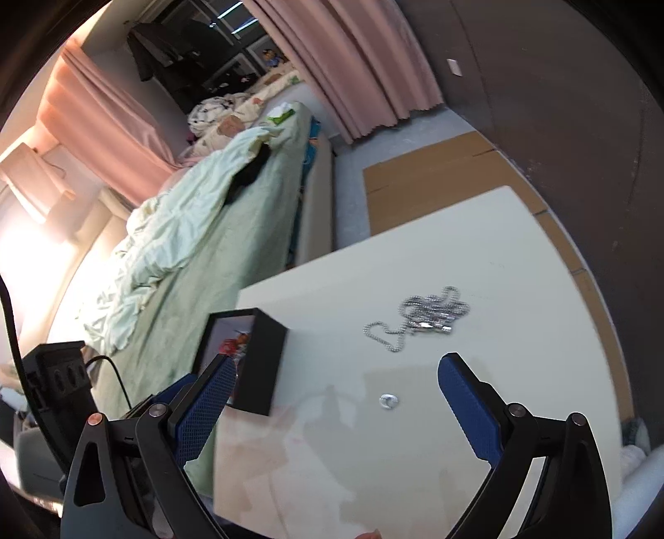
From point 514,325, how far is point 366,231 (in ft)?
2.883

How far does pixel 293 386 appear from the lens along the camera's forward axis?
27.1 cm

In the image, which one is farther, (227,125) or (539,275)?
(227,125)

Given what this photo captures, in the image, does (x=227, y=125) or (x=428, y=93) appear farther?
(x=227, y=125)

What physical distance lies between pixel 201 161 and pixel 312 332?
4.243 ft

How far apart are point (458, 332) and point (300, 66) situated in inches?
60.16

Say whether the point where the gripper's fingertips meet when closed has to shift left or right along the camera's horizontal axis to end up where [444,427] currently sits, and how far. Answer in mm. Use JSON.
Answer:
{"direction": "right", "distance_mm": 88}

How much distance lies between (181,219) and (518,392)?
39.95 inches

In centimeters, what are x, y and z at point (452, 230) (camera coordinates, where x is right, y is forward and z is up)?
(13.4, 26.9, 6.3)

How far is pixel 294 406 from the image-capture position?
25.4 centimetres

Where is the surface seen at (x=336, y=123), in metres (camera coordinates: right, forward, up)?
(0.008, 1.350, 0.993)

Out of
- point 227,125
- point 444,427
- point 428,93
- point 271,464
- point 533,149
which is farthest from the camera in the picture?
point 227,125

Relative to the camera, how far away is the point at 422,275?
0.262 m

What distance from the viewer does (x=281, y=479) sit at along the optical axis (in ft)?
0.686

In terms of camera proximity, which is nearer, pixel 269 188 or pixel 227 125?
pixel 269 188

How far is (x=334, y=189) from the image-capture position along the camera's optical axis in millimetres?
1326

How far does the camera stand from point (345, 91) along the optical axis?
1.170m

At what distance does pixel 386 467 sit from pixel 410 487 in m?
0.029

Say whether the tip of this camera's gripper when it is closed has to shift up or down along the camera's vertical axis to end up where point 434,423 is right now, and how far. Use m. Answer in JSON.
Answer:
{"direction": "down", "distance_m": 0.079}

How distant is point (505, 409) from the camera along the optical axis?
6.4 cm

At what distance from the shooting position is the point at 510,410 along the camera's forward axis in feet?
0.207

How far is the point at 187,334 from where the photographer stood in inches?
17.72

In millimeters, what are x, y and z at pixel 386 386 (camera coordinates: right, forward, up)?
(47, 220, -93)

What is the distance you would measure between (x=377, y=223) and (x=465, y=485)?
0.975 meters

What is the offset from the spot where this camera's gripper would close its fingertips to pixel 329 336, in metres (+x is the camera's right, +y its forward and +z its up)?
(-0.008, 0.154, -0.021)

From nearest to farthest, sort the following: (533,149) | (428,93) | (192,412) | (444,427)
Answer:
(192,412), (444,427), (533,149), (428,93)

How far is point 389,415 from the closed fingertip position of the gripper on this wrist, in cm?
11.8
